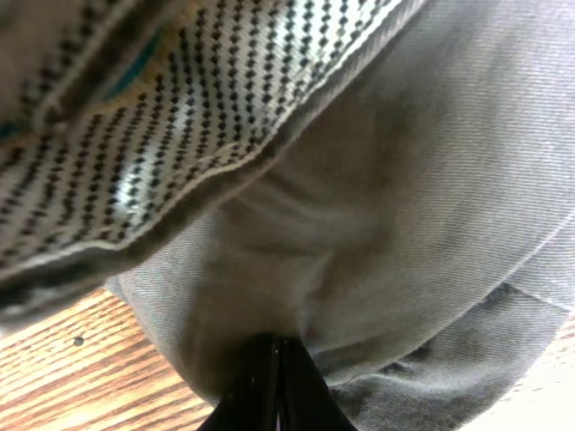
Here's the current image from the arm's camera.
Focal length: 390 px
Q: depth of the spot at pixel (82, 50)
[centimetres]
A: 7.5 centimetres
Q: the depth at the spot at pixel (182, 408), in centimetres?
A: 10.8 centimetres
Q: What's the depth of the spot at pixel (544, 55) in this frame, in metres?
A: 0.077 metres
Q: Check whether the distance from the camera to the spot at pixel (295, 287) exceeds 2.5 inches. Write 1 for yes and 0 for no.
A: 1
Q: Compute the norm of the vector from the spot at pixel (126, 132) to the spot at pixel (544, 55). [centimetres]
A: 8.6 centimetres
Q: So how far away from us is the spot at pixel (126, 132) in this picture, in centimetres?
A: 8.1 centimetres
